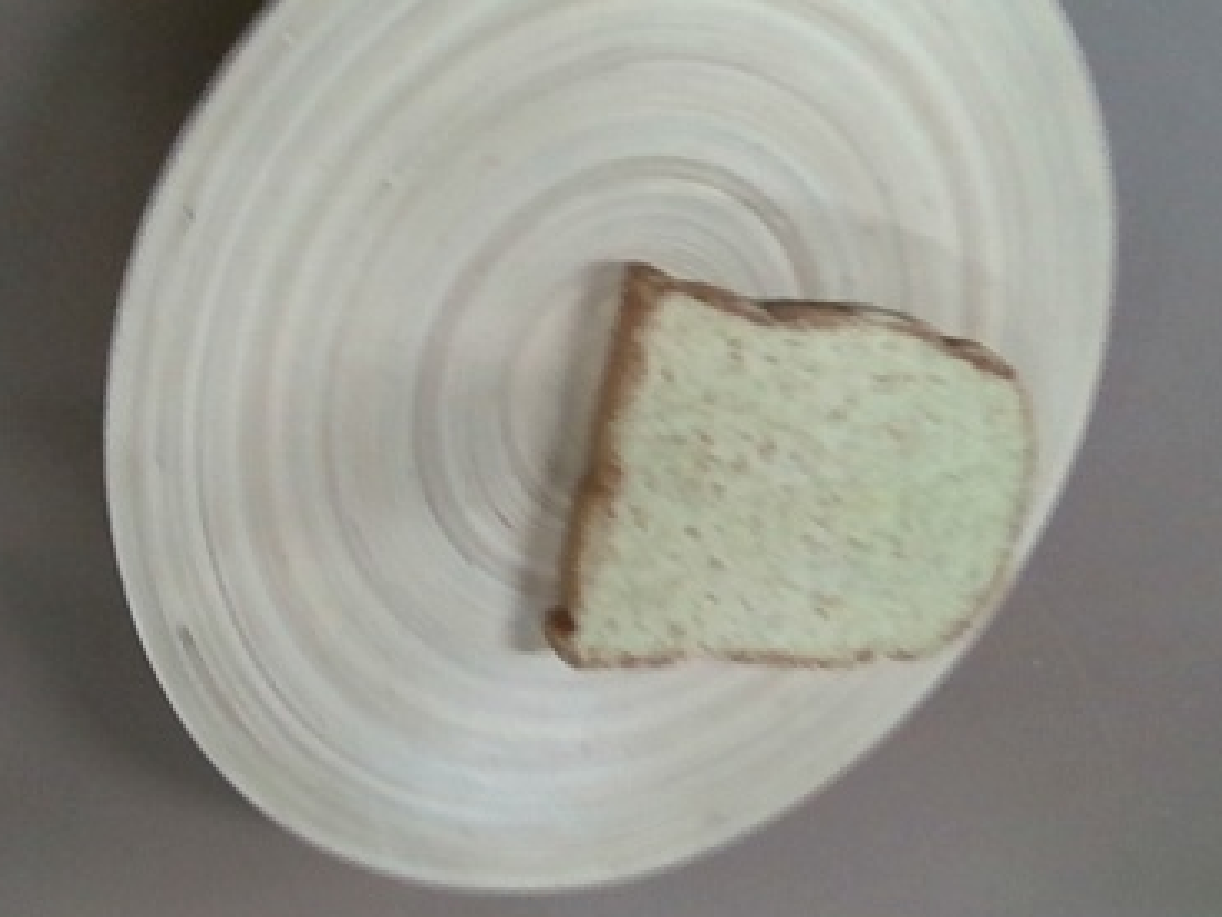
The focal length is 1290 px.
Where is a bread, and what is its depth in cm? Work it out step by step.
Pixel: (808, 480)
Endpoints: (768, 664), (833, 307)
Size in pixels = √((833 - 768)² + (664 - 307)²) = 363 px
Actual size ≈ 11.2 cm
Distance from the camera = focal length × actual size / size in pixels = 1290 × 11.2 / 363 = 39.8 cm
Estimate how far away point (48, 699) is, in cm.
35.7
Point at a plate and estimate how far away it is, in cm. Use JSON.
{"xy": [712, 38], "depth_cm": 33.6}
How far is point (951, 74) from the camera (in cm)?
36.0
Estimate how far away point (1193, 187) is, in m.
0.455
